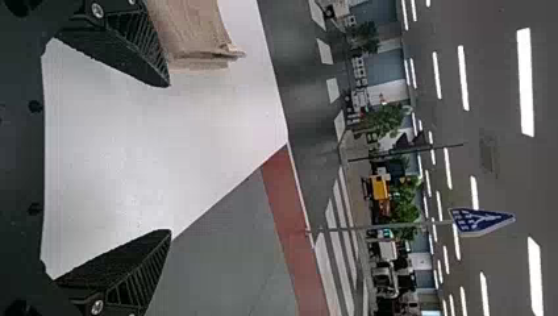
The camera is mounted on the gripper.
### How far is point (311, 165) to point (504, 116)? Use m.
2.905 meters.

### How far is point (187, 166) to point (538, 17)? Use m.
4.095 meters.

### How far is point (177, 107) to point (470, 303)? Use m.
9.954 meters.

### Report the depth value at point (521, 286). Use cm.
449.9 centimeters.

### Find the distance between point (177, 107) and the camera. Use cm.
33.3 centimeters.

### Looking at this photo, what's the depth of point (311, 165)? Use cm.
420.2 centimeters.

